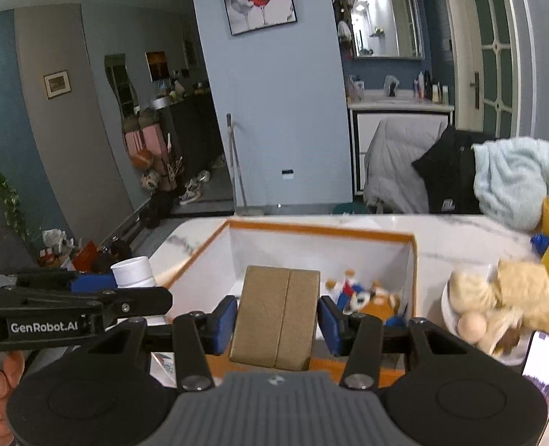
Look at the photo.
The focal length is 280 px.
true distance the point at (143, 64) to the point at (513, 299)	11.4 feet
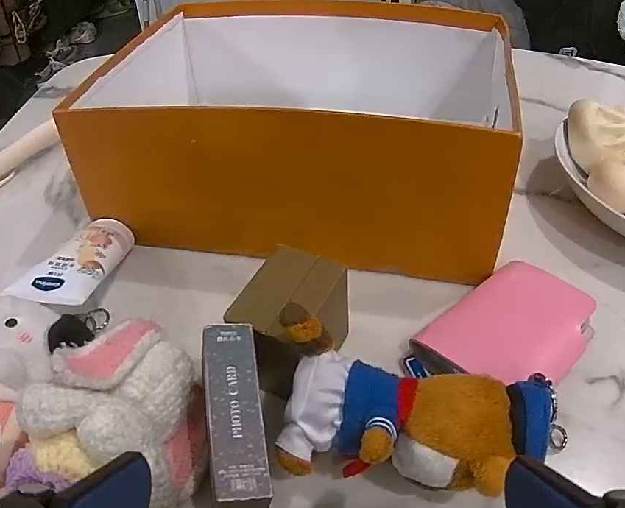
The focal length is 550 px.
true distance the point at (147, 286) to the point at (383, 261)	0.5 feet
